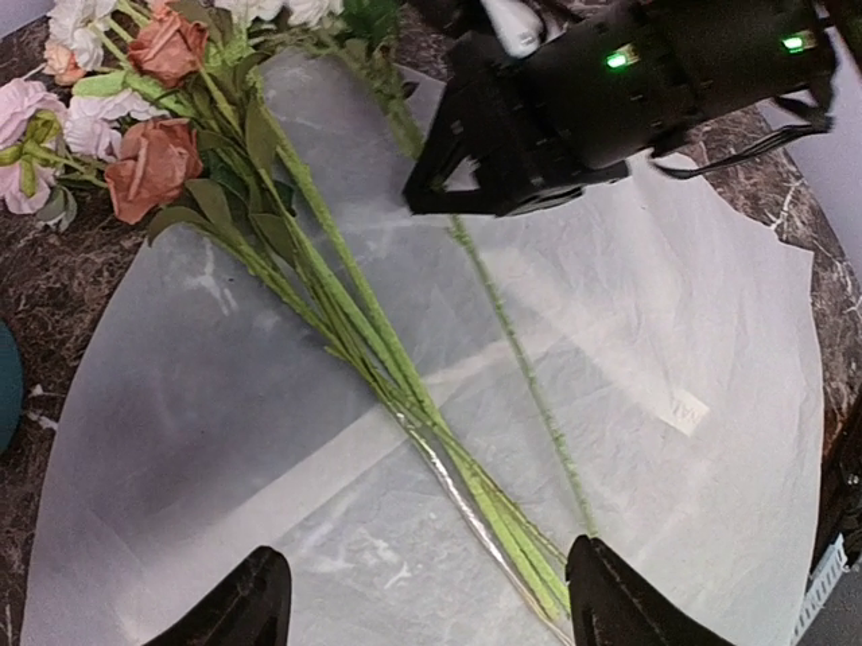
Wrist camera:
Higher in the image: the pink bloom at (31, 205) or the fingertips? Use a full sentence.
In the image, the pink bloom at (31, 205) appears higher than the fingertips.

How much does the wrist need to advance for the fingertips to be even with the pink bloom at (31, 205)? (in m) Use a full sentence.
Only counting the approach direction, the pink bloom at (31, 205) is forward of the fingertip plane by 0.147 m.

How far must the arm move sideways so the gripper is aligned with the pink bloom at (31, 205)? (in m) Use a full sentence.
The arm's lateral step to align the jaws with the pink bloom at (31, 205) is 0.233 m left.

